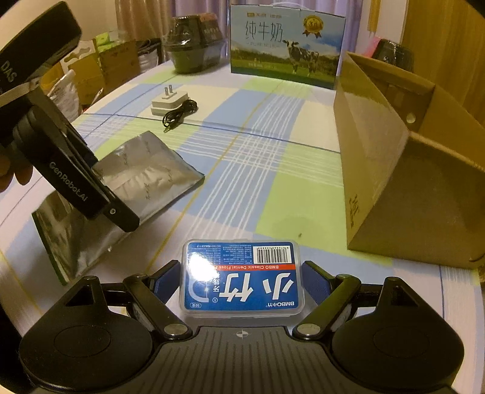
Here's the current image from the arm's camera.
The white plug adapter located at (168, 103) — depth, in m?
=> ~0.353 m
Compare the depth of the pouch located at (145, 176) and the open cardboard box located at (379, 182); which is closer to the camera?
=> the open cardboard box
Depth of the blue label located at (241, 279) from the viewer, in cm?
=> ~12.9 cm
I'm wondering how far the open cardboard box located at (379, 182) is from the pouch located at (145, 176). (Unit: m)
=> ~0.205 m
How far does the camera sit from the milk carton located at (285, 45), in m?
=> ~0.432 m
